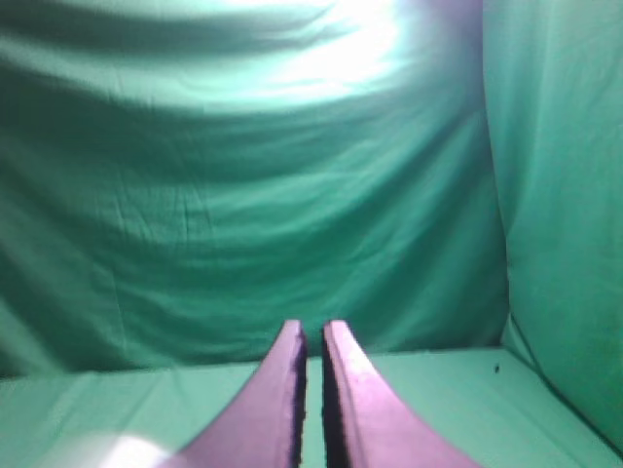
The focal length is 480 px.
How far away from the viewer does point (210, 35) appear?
642mm

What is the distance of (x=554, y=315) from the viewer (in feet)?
1.868

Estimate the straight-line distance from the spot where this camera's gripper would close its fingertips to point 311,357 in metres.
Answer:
0.660

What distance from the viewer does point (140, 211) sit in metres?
0.714

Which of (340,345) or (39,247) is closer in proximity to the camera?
(340,345)

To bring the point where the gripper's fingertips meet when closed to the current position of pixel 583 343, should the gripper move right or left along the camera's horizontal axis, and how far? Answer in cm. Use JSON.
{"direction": "right", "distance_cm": 28.9}

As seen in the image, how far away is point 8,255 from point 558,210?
773 millimetres

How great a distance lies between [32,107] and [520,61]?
2.162ft

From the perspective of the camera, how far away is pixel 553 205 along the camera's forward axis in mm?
550

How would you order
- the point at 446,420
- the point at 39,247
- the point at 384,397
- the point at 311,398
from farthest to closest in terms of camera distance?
the point at 39,247
the point at 311,398
the point at 446,420
the point at 384,397

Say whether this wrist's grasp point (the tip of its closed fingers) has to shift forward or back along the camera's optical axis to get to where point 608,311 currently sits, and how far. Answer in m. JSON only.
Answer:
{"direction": "forward", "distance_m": 0.351}

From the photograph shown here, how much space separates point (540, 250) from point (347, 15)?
39.1cm

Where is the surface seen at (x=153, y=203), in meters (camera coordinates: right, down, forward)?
(-0.238, -0.019, 0.710)

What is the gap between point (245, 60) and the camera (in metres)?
0.657

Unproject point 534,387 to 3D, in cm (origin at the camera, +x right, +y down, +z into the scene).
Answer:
(27.4, 21.2, 59.6)

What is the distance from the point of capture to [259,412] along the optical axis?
0.076 metres

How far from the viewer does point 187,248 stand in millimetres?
719

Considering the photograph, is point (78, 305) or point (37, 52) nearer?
point (37, 52)

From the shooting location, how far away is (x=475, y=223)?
0.696 metres

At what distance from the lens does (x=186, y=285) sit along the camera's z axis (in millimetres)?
734

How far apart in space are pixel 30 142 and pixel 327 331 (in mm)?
737

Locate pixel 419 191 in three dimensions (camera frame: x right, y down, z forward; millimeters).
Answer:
(153, -36, 695)

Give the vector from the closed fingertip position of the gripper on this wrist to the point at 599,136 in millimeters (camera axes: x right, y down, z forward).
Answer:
(275, -102, 341)

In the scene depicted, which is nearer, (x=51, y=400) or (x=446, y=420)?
(x=446, y=420)

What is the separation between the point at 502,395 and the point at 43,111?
72.4cm

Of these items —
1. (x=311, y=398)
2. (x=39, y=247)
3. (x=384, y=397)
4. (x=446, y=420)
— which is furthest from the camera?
(x=39, y=247)

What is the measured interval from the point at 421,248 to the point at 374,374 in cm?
63.3
